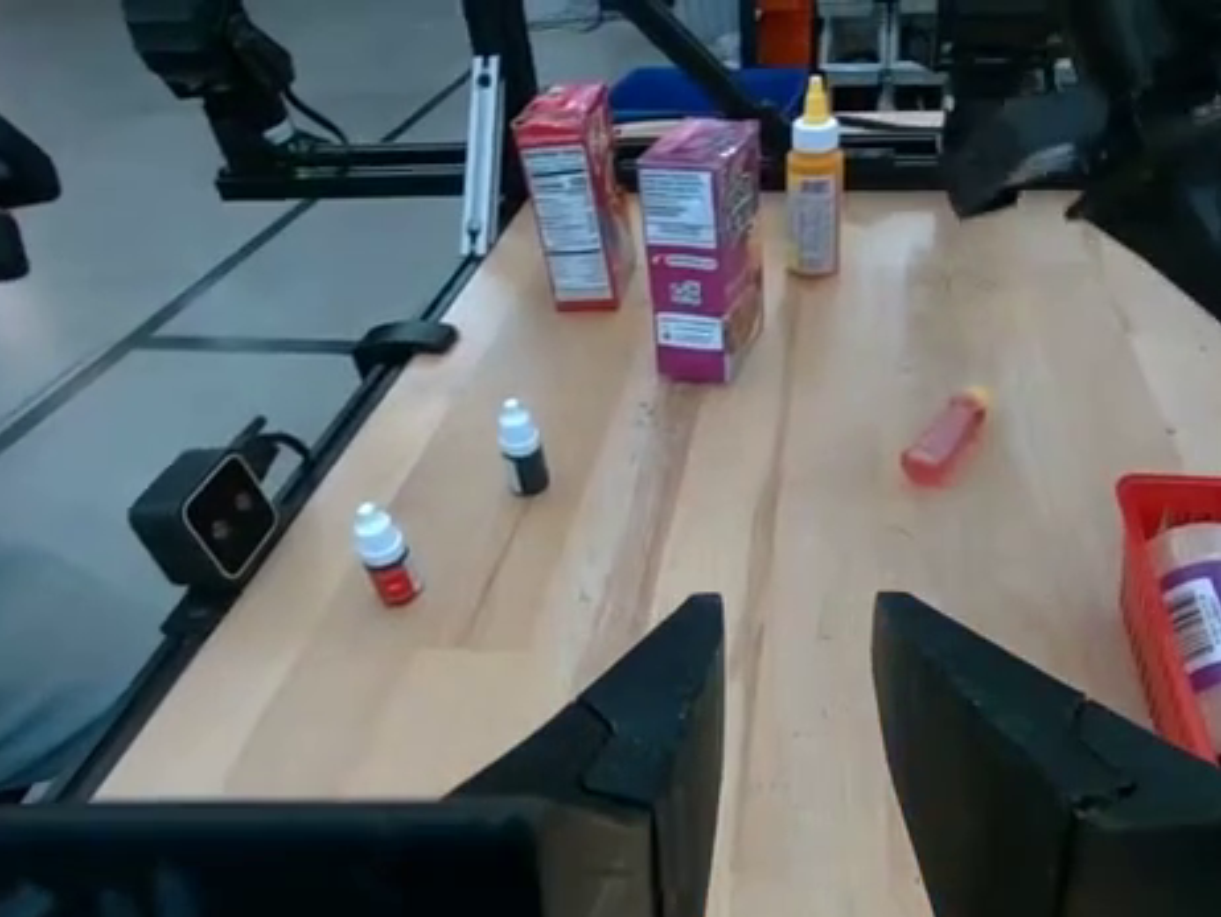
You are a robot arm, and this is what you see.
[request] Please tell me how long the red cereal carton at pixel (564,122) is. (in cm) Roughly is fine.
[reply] 13 centimeters.
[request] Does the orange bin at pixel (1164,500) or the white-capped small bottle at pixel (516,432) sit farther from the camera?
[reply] The white-capped small bottle.
